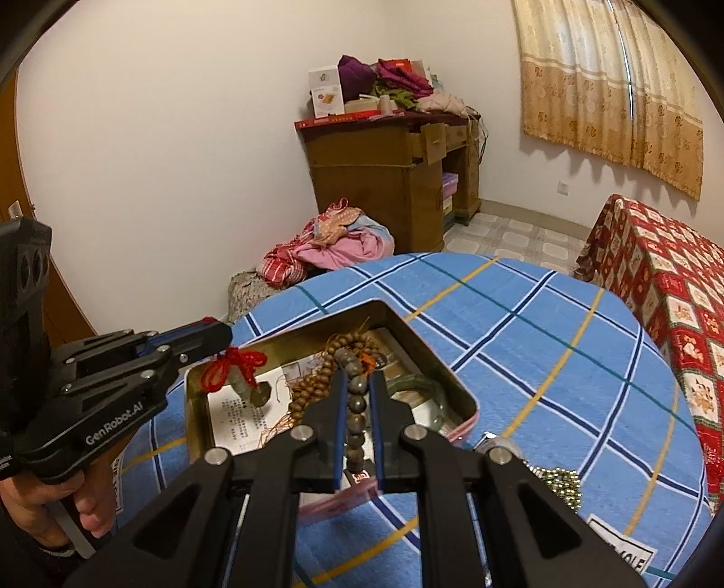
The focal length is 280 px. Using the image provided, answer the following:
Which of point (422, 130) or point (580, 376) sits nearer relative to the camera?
point (580, 376)

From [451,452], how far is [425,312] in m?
0.24

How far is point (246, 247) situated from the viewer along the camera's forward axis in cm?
117.5

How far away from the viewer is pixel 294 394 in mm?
225

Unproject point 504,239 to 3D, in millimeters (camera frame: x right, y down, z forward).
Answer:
(1001, -462, 1605)

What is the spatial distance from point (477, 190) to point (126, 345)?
7.232ft

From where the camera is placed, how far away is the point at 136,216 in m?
0.73

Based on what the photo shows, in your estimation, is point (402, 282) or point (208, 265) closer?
point (402, 282)

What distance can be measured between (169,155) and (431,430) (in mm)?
1139

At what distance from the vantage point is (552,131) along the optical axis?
3.863 ft

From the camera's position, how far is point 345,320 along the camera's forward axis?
262mm

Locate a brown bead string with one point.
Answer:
(357, 348)

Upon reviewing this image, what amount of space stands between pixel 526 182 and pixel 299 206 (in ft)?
5.29

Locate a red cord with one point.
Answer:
[233, 353]

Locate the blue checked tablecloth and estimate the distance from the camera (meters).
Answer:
(543,343), 0.233 meters

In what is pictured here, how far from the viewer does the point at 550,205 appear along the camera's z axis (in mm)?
1563

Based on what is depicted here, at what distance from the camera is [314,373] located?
0.833 ft

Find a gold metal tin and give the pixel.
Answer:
(452, 384)

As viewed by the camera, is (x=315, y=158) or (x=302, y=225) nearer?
(x=315, y=158)

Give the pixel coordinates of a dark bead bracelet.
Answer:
(355, 407)

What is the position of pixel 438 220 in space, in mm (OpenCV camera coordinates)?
(436, -453, 1321)

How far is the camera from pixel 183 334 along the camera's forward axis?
0.14 metres
